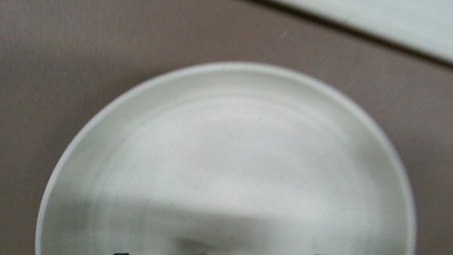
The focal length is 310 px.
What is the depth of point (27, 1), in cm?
15.2
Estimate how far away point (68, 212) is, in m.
0.167
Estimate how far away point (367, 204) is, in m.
0.184
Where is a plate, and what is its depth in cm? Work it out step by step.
Location: (244, 163)
Edge pixels: (60, 157), (414, 244)
Size in the image = √((414 − 60)² + (244 − 157)²) = 365 px
Real size ≈ 20.5 cm
Distance from the camera = focal length × real size ÷ size in the image = 310 × 20.5 ÷ 365 = 17.4 cm
